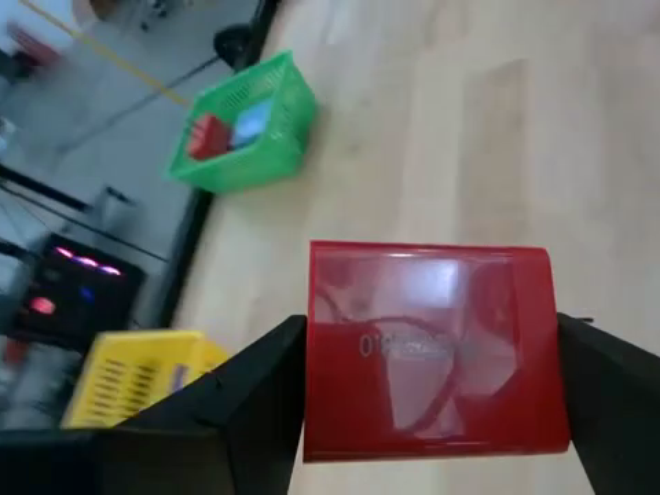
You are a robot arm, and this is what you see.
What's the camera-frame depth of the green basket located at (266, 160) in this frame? 39.8 centimeters.
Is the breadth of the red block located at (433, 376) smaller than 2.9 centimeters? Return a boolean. False
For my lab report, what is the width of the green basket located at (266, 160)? 17.0 centimeters.
